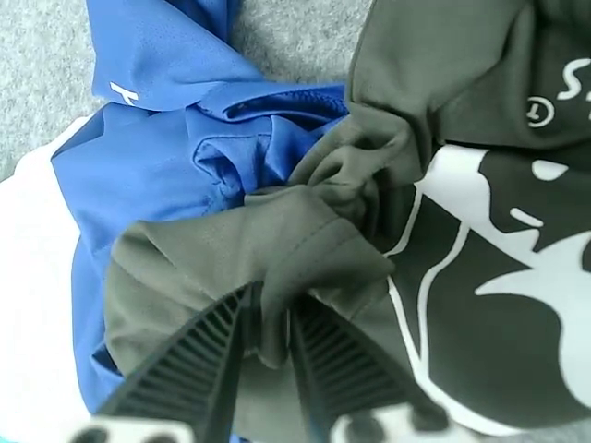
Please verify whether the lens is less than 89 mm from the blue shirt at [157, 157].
no
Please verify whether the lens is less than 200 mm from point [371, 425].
yes
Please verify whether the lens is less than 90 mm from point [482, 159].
no
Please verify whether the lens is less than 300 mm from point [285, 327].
yes
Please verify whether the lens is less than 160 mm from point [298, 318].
yes
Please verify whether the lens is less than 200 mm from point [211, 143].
yes
